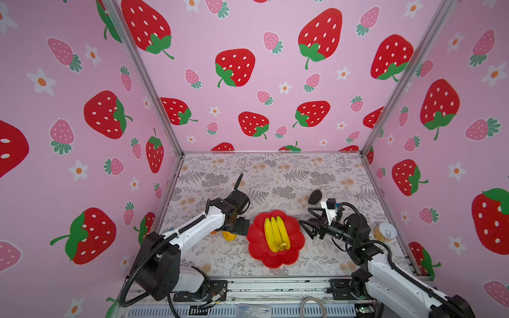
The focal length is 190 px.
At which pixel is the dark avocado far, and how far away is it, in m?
(315, 196), 0.995 m
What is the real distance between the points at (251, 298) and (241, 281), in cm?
7.4
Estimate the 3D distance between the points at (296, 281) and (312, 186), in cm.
48.6
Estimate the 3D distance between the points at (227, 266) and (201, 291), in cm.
17.3
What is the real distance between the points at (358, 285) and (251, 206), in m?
0.552
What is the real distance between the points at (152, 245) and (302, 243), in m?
0.591
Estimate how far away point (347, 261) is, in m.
0.827
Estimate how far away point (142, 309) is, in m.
0.720
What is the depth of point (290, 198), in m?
1.028
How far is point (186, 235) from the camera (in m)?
0.480
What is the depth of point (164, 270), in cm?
41.7
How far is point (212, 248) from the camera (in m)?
0.863
